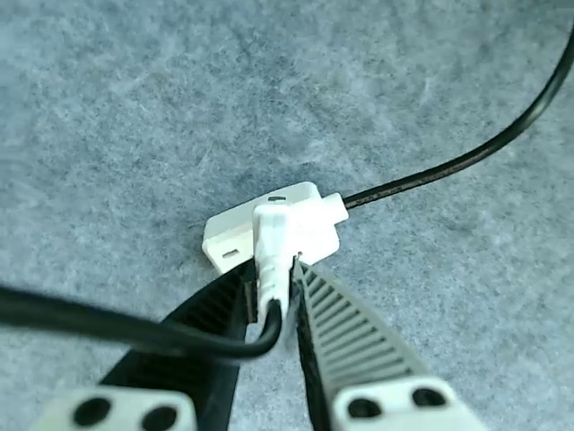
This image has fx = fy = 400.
the grey counter seen at 135,108 range from camera - 0.153 m.
distance from the point at 290,412 to the white outlet socket seen at 229,241 - 0.125 m.
depth reading for the point at 290,412 - 0.227 m.
the point at 74,260 distance from the grey counter seen at 135,108 - 0.074 m.
the white outlet socket seen at 229,241 range from camera - 0.156 m.
estimated 3D distance, the point at 260,268 to the point at 516,352 - 0.170 m.
more remote of the point at 516,352 and the point at 220,321 - The point at 516,352.
